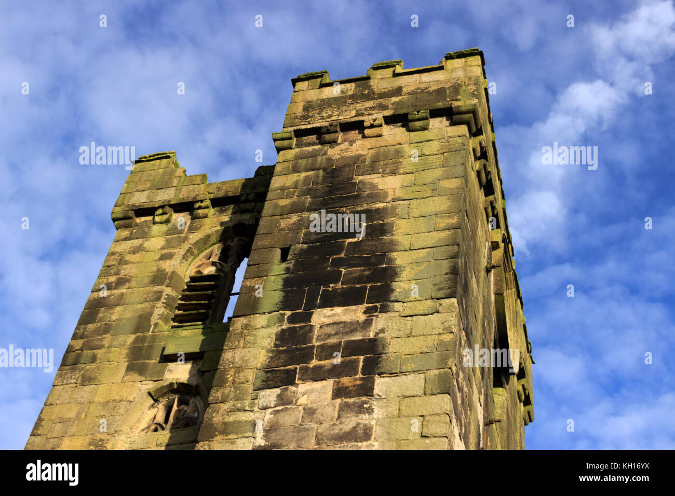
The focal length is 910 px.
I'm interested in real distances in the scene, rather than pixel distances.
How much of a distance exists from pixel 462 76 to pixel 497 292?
3685 millimetres

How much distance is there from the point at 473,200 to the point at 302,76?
368cm

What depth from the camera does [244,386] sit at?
10.3 m

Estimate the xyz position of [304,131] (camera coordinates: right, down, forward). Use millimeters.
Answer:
(-494, -1721, 13391)

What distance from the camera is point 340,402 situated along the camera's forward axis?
381 inches

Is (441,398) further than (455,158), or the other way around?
(455,158)

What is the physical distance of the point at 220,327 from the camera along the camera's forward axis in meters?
12.6

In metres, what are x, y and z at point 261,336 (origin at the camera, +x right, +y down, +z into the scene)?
(-0.89, 1.05, 10.70)

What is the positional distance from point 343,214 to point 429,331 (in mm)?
2415

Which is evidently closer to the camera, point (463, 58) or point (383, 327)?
point (383, 327)

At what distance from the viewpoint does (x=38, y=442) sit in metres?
12.1

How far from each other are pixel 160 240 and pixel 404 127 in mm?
4457

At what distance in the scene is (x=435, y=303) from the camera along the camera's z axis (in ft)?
33.9

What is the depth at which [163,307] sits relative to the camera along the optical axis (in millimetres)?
13422

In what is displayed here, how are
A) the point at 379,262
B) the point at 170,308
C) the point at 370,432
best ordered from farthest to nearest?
the point at 170,308, the point at 379,262, the point at 370,432

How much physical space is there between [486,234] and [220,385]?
18.1 ft

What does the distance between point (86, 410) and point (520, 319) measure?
8.91 m

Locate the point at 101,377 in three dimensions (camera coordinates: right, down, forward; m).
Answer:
(-3.28, 1.81, 12.62)

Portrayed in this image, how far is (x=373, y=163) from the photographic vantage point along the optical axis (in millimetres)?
12438

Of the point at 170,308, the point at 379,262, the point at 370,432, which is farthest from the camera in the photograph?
the point at 170,308

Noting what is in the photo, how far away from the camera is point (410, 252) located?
432 inches

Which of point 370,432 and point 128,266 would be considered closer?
point 370,432

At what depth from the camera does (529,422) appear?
18641 mm
